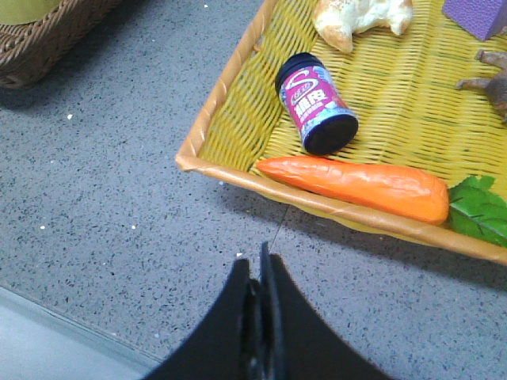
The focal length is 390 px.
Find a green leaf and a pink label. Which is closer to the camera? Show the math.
Green leaf: at (479, 207), depth ≈ 26.1 cm
Pink label: at (316, 104), depth ≈ 30.8 cm
Comparison: 26.1 < 30.8
Answer: green leaf
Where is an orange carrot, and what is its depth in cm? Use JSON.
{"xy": [356, 186], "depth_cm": 28.3}
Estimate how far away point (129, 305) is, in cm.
27.9
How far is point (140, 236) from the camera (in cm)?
30.9
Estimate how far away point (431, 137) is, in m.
0.346
